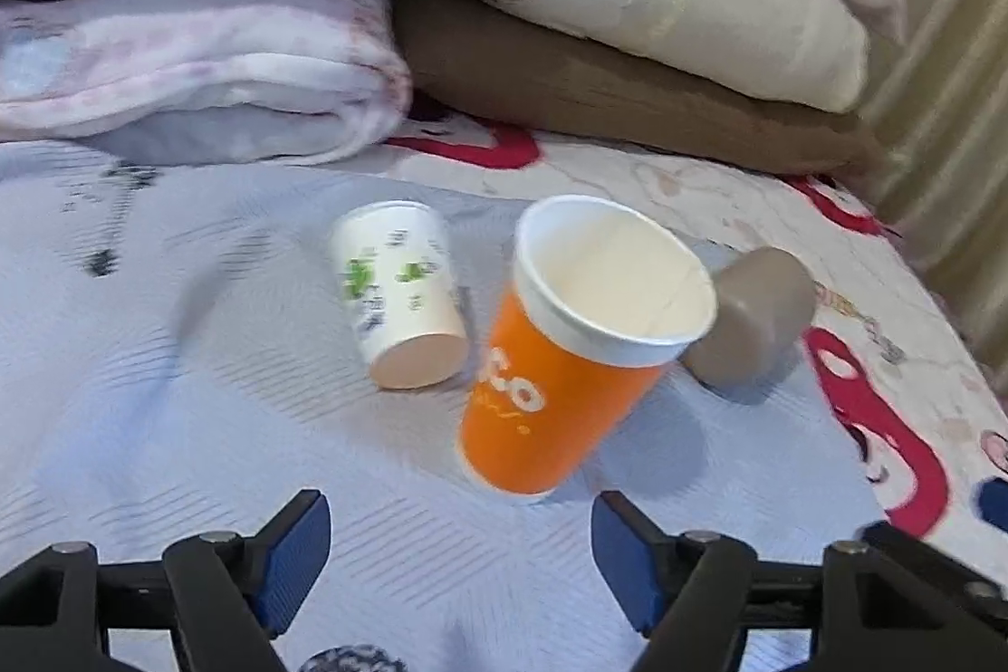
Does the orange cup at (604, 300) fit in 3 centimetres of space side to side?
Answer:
no
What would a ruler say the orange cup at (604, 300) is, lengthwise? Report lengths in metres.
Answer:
Around 0.135 metres long.
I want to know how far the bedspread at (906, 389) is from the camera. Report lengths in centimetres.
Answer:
Roughly 56.9 centimetres from the viewpoint.
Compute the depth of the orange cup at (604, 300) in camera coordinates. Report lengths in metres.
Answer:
0.292 metres.
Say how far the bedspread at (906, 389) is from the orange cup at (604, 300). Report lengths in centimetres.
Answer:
Around 48.0 centimetres.
